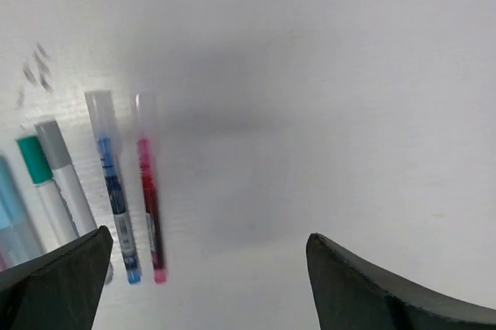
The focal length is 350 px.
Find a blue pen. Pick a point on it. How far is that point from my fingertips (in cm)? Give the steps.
Where the fingertips would meet: pixel (208, 240), depth ≈ 14.9 cm
Blue pen: pixel (98, 100), depth ≈ 22.6 cm
Forward = object depth - fingertip depth = 22.6 - 14.9 = 7.7 cm
Right of the fingertips ≈ -7.6 cm
Down from the fingertips ≈ -8.3 cm
Straight-line distance = √(forward² + right² + down²) = √(7.7² + (-7.6)² + (-8.3)²) = 13.6 cm
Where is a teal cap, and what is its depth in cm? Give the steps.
Location: (31, 147)
Edges: (26, 137), (44, 182)
Size in pixels = √((44 - 26)² + (182 - 137)²) = 48 px
Actual size ≈ 3.1 cm
Distance from the camera = focal length × actual size / size in pixels = 350 × 3.1 / 48 = 22.6 cm
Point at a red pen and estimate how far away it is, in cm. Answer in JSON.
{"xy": [144, 110], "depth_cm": 23.4}
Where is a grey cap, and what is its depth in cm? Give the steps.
Location: (50, 136)
Edges: (44, 122), (61, 166)
Size in pixels = √((61 - 44)² + (166 - 122)²) = 47 px
Actual size ≈ 3.0 cm
Distance from the camera = focal length × actual size / size in pixels = 350 × 3.0 / 47 = 22.3 cm
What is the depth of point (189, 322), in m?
0.291
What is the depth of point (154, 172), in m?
0.248
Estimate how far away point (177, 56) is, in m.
0.229
